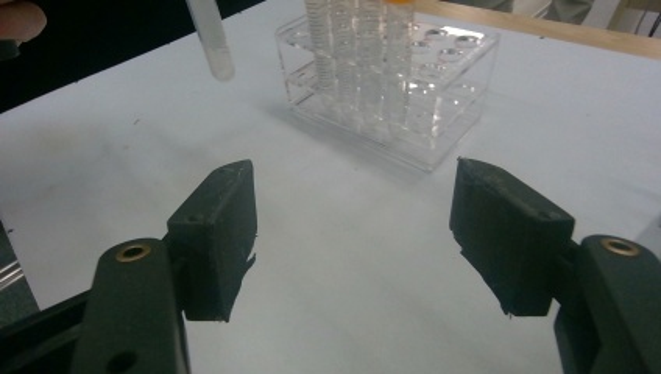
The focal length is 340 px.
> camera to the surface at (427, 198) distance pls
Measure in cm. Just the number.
23
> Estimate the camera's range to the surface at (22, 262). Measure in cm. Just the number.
23
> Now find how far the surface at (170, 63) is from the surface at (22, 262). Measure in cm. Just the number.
28
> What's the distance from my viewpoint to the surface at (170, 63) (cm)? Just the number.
42
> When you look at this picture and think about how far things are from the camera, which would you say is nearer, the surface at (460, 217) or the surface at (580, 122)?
surface at (460, 217)
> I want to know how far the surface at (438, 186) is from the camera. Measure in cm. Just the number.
24
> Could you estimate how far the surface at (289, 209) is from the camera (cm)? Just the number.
24
